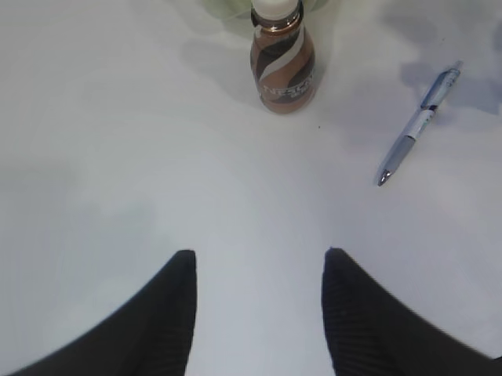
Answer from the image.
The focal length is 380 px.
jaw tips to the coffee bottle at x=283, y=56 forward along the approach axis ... 21.4 centimetres
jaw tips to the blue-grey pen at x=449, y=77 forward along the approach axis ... 29.0 centimetres
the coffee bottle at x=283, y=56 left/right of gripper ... right
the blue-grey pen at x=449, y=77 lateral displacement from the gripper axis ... right by 18.9 centimetres
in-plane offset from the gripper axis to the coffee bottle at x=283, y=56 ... right by 2.1 centimetres / up by 5.1 centimetres
